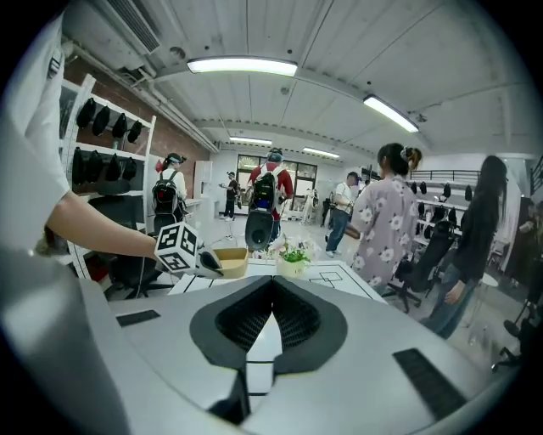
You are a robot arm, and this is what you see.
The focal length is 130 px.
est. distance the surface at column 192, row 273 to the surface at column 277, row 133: 3.8 meters
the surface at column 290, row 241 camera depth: 0.6 meters
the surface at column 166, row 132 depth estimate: 2.1 meters
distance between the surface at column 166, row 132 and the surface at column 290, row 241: 3.6 meters
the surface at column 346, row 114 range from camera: 2.0 meters
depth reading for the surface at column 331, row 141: 3.3 meters
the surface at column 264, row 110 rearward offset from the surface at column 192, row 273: 2.1 meters
